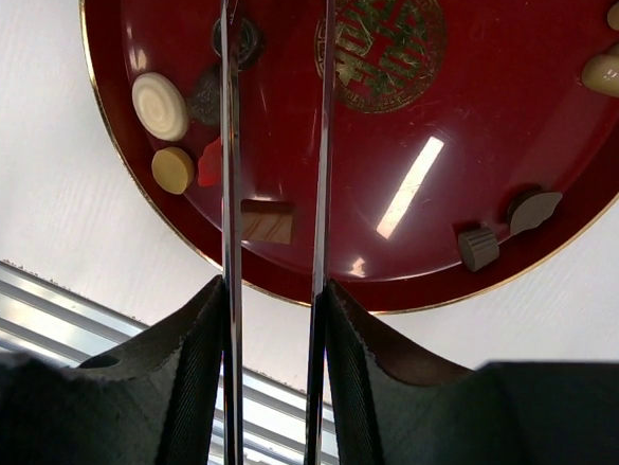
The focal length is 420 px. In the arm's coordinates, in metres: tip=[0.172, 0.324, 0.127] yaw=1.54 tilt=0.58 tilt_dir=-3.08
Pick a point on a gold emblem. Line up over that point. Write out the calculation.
Gold emblem: at (389, 50)
Going straight down, the gripper lands at: (287, 221)
Offset right in the picture ≈ 0.053 m
Offset up in the picture ≈ 0.094 m
Picture right, in the arm's axes = (cos(yaw), sin(yaw)) = (cos(1.54), sin(1.54)) = (0.031, 1.000)
Picture up, in the arm's axes = (-sin(yaw), cos(yaw)) = (-1.000, 0.031)
Move = offset right × picture right + offset up × picture up = 0.053 × (0.031, 1.000) + 0.094 × (-1.000, 0.031) = (-0.092, 0.056) m
Target = tip + move = (0.172, 0.324) + (-0.092, 0.056) = (0.080, 0.380) m
Distance to move = √((-0.092)² + 0.056²) = 0.108 m
Lined up before the move (within 0.02 m)? 0.108 ≥ 0.02, so no
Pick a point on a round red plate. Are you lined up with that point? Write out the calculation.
Round red plate: at (465, 110)
Going straight down, the gripper lands at: (287, 221)
Offset right in the picture ≈ 0.098 m
Offset up in the picture ≈ 0.063 m
Picture right, in the arm's axes = (cos(yaw), sin(yaw)) = (cos(1.54), sin(1.54)) = (0.031, 1.000)
Picture up, in the arm's axes = (-sin(yaw), cos(yaw)) = (-1.000, 0.031)
Move = offset right × picture right + offset up × picture up = 0.098 × (0.031, 1.000) + 0.063 × (-1.000, 0.031) = (-0.060, 0.100) m
Target = tip + move = (0.172, 0.324) + (-0.060, 0.100) = (0.112, 0.424) m
Distance to move = √((-0.060)² + 0.100²) = 0.117 m
Lined up (within 0.02 m)? 0.117 ≥ 0.02, so no
